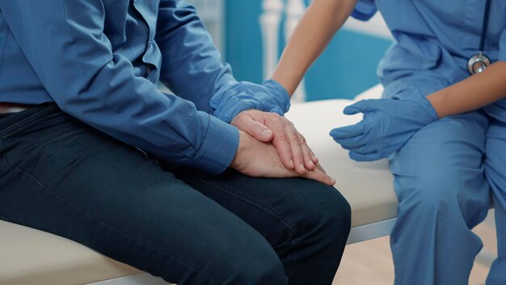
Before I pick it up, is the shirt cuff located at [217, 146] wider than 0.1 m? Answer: nope
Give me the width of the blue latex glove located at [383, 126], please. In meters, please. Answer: 0.11
